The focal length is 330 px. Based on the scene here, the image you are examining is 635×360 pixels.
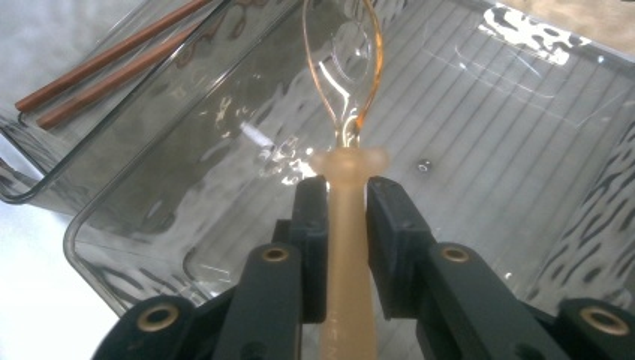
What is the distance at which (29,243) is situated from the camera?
0.20 meters

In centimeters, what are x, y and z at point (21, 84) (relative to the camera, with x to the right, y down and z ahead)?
(-20.6, -6.7, 22.6)

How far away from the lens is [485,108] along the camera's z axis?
192 mm

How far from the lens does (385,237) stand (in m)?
0.08

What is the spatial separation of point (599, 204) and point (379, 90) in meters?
0.13

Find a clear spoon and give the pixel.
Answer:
(342,113)

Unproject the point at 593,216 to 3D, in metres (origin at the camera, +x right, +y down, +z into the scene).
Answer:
(0.128, 0.016, 0.149)

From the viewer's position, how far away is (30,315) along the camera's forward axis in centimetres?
18.2

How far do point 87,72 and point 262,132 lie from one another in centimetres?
14.9

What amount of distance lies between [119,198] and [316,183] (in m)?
0.08

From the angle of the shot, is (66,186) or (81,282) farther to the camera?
(81,282)

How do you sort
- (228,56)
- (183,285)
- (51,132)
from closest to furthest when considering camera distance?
(228,56) → (183,285) → (51,132)

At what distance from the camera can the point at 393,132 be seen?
0.19 metres

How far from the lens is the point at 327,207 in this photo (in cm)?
9.0

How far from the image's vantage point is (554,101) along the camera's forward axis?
18.9 cm

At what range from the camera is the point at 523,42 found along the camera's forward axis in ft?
0.67

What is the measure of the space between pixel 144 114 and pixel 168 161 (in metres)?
0.02

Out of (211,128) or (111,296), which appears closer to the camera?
(111,296)
